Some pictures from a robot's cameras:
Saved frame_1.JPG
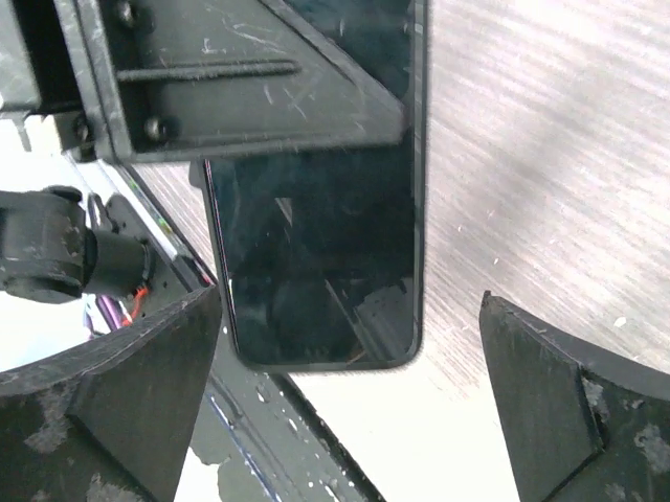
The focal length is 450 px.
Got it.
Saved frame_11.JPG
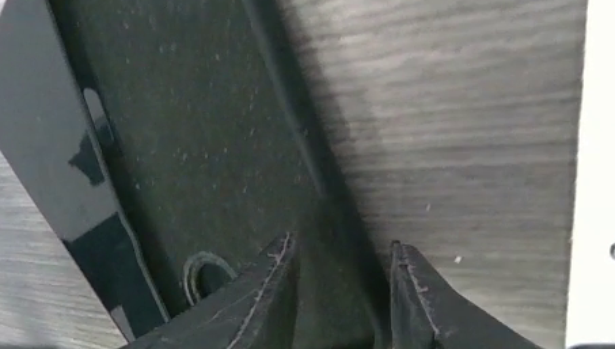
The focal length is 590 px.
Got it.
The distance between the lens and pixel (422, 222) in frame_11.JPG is fifteen centimetres.
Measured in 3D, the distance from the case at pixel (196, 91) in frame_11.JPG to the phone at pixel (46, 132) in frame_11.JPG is eight centimetres.
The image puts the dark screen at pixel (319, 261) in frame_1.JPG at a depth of sixteen centimetres.
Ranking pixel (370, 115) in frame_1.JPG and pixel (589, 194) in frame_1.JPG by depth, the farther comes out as pixel (589, 194) in frame_1.JPG.
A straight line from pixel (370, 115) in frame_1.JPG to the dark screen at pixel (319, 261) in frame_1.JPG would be five centimetres long.
